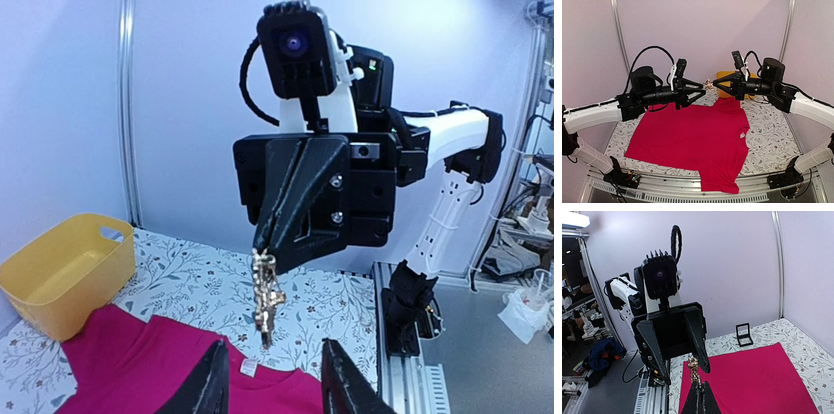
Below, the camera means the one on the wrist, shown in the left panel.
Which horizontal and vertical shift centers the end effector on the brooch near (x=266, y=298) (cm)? Left: 0.3 centimetres, up: 0.8 centimetres
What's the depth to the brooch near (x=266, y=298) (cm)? Approx. 10.8 centimetres
